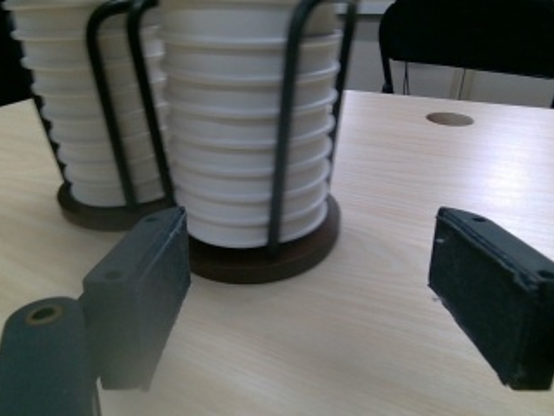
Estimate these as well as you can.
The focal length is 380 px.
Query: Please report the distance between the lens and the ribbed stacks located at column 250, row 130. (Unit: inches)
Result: It's roughly 6.5 inches from the lens.
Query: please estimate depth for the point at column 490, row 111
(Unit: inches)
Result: The camera is 17.2 inches from the point at column 490, row 111.
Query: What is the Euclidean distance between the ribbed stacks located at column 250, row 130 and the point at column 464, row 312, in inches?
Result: Estimated: 4.4 inches.
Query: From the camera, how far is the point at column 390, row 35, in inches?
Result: Estimated at 38.5 inches.
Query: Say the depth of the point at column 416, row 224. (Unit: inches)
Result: 9.4 inches from the camera.
